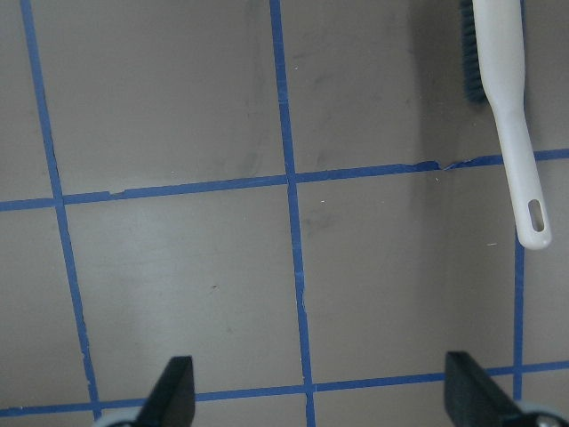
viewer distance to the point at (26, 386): 47.0 cm
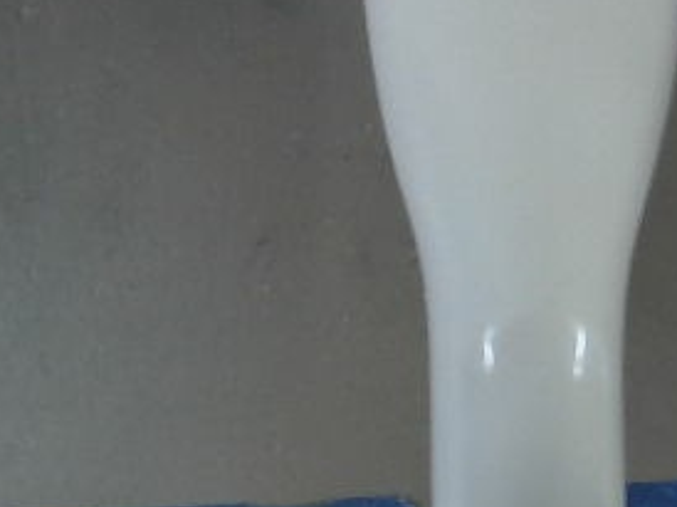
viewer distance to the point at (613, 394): 13.7 cm
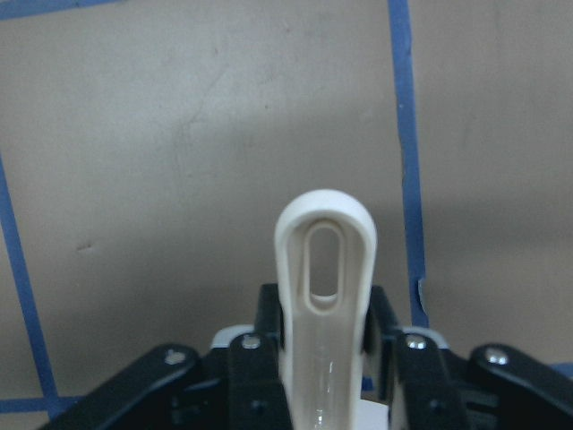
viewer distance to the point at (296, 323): 14.9 cm
